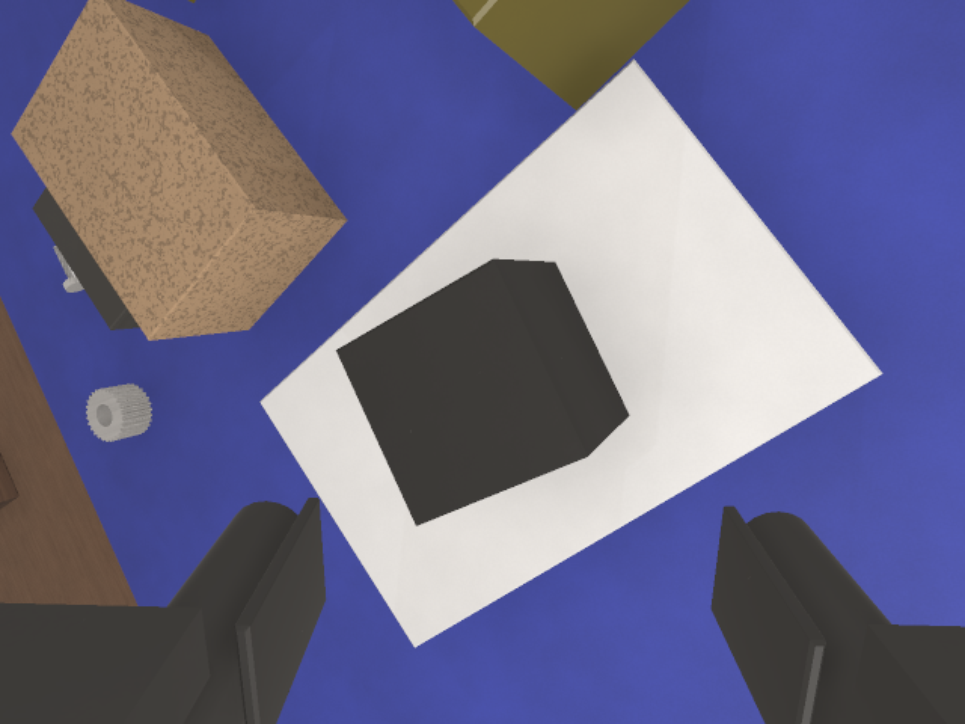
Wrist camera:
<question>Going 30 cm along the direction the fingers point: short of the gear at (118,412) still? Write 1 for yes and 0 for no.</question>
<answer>0</answer>
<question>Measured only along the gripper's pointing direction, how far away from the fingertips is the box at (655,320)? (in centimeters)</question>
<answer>11.5 cm.</answer>
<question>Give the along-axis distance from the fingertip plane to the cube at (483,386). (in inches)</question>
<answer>2.9 in.</answer>
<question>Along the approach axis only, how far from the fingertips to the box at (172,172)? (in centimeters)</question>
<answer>16.7 cm.</answer>
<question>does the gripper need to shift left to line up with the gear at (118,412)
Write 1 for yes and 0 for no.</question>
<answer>1</answer>
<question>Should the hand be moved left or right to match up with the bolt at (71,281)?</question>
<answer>Left.</answer>
